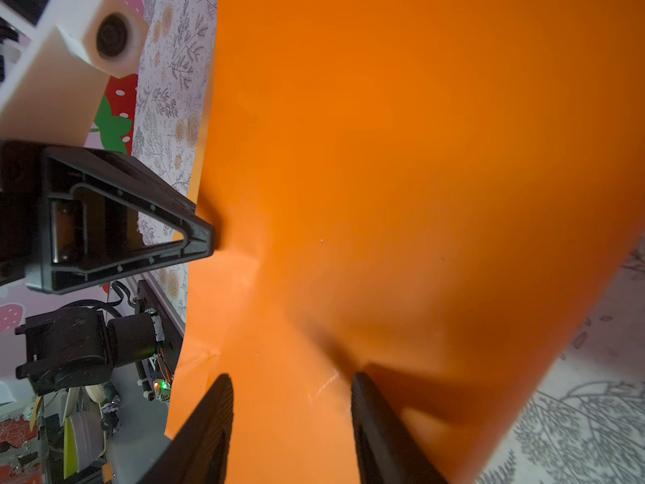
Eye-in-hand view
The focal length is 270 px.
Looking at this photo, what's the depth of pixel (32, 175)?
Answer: 10.4 cm
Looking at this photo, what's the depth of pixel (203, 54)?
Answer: 30.3 cm
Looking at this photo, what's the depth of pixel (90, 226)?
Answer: 12.4 cm
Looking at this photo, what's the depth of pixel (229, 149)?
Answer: 12.8 cm
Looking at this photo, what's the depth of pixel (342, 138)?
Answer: 9.6 cm
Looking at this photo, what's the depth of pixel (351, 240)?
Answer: 9.8 cm
